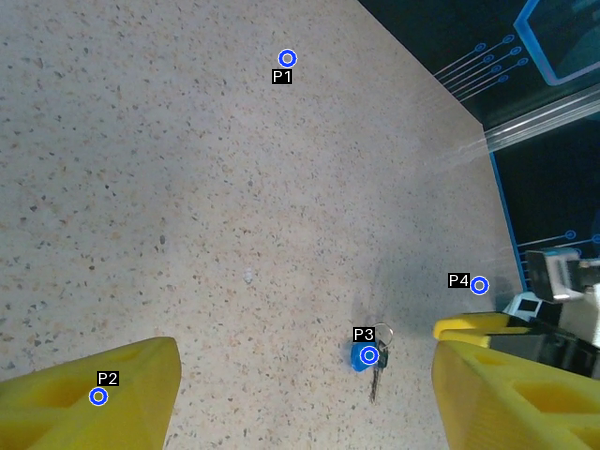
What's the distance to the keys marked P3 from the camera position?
approximately 30.3 centimeters
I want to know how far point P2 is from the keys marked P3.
approximately 26.8 centimeters
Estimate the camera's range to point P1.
approximately 35.3 centimeters
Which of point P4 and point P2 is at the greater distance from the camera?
point P4
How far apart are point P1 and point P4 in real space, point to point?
approximately 41.9 centimeters
